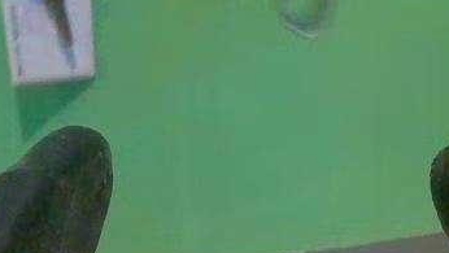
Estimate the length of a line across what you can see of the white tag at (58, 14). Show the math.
True span ≈ 5.3 cm
Opposite edges: (3, 17), (91, 13)
Span in pixels = sqrt((91 - 3)^2 + (17 - 13)^2) = 88 px
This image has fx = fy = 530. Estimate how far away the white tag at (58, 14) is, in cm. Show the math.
Depth = focal length * true span / span in pixels = 530 * 5.3 / 88 = 31.9 cm
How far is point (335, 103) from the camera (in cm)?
41.5
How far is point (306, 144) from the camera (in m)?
0.43
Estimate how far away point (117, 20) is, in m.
0.35
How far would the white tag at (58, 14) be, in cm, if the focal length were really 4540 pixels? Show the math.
Depth = focal length * true span / span in pixels = 4540 * 5.3 / 88 = 273.4 cm
